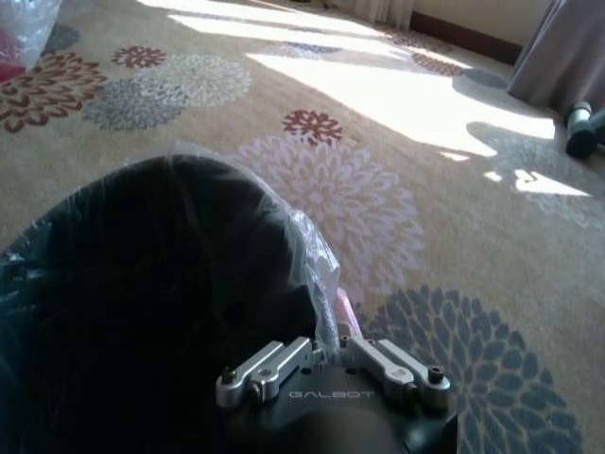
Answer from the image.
Q: need distance the spot at x=349, y=130 to the spot at x=503, y=323
Answer in centimeters. A rough figure will do.
A: Estimated: 67 centimeters.
Q: need distance the spot at x=157, y=40 to the spot at x=339, y=196
Answer in centimeters. A rough figure will do.
A: Estimated: 115 centimeters.
Q: need distance the spot at x=294, y=62 to the spot at x=586, y=53
Answer in centimeters. A rough figure will do.
A: Estimated: 134 centimeters.
Q: Order the spot at x=349, y=130 and the spot at x=503, y=323 by distance to the camera: which is closest?
A: The spot at x=503, y=323 is in front.
Q: What depth does the camera see the spot at x=294, y=62 at in centimeters? A rough figure will do.
A: That's 148 centimeters.
Q: In this image, which is closer: the spot at x=339, y=196 or the spot at x=586, y=53?
A: The spot at x=339, y=196, it seems.
